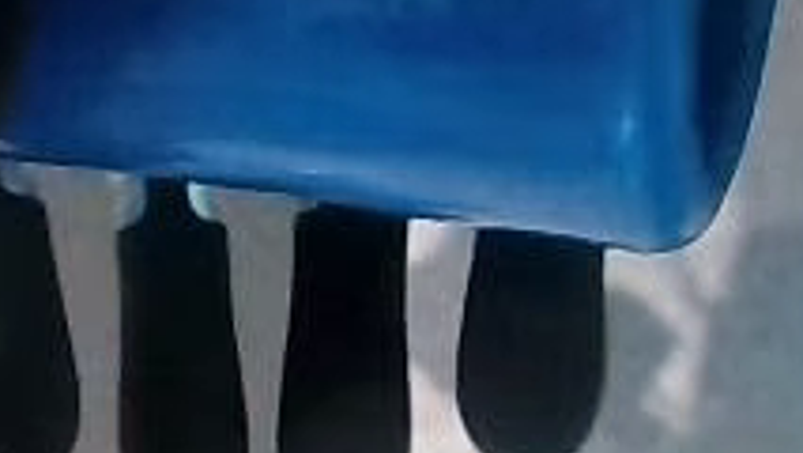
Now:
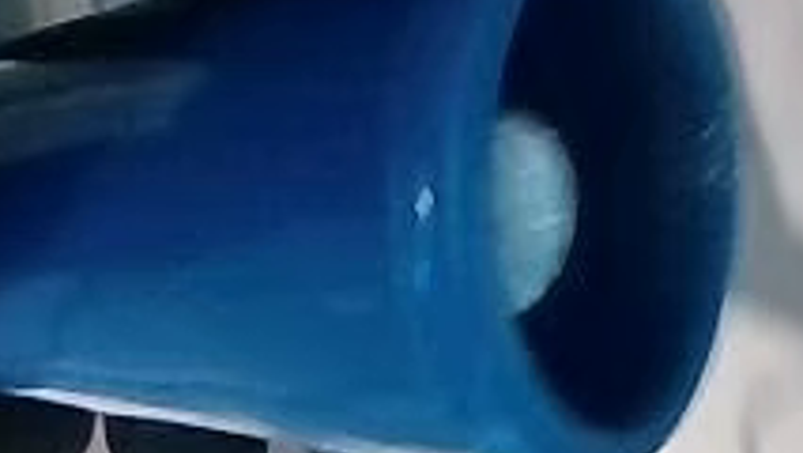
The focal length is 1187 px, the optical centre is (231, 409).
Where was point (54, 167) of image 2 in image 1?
on the gripper
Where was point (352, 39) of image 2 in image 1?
on the gripper
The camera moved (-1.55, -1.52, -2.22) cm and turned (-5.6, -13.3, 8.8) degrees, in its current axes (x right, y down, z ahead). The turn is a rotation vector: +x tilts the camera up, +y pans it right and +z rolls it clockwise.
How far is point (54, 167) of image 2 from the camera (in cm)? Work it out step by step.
Same point in image 1: it moves with the camera, so can't triangulate
Depth ≈ 7.1 cm
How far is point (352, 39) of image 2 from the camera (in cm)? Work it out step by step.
Same point in image 1: it moves with the camera, so can't triangulate
Depth ≈ 6.1 cm
